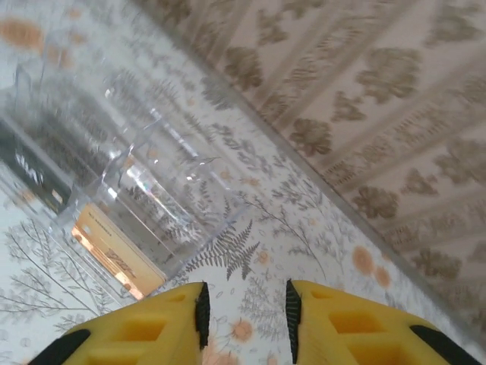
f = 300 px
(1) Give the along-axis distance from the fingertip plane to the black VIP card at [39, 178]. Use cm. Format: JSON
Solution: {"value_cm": 15.0}
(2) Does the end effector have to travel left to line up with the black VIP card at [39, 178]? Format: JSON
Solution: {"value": true}
